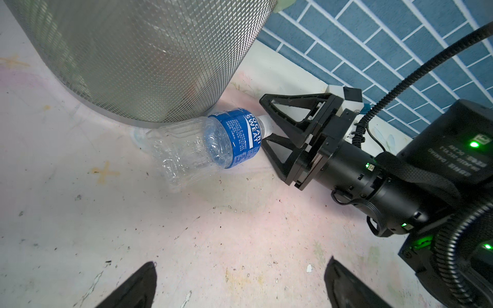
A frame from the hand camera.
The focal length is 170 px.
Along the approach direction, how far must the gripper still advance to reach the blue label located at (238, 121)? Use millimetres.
137 millimetres.

